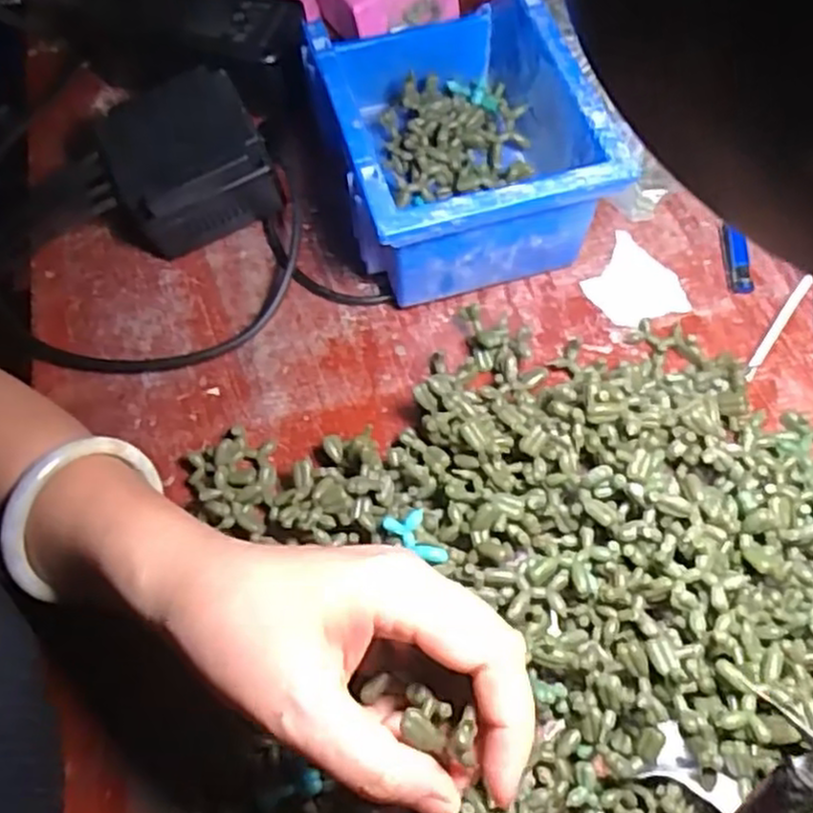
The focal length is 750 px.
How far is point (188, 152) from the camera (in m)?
0.387
